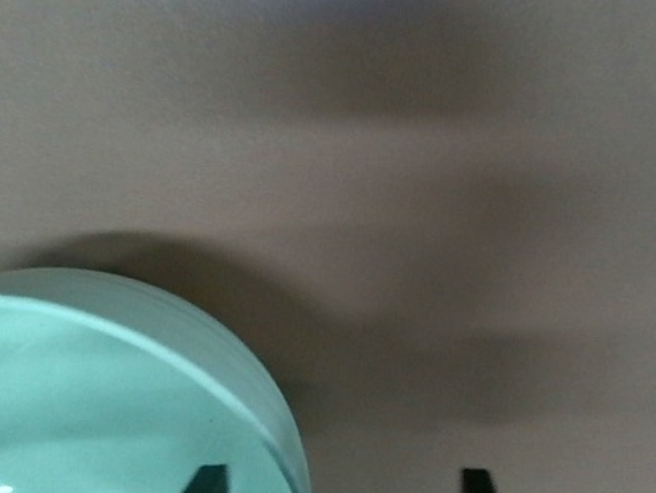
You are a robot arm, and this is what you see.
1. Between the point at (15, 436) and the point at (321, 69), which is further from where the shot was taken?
The point at (15, 436)
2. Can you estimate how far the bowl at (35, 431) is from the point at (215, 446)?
0.055m
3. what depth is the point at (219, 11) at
0.156m
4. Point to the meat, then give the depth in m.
Not in this picture
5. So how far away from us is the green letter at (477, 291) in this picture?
Not in view
